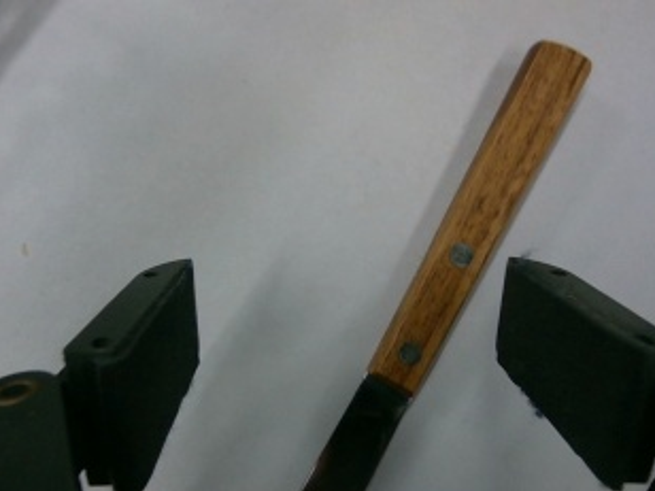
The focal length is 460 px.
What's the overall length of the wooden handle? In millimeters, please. About 97 mm
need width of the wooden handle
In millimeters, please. About 14 mm
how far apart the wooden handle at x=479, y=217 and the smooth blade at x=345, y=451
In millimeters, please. About 67 mm
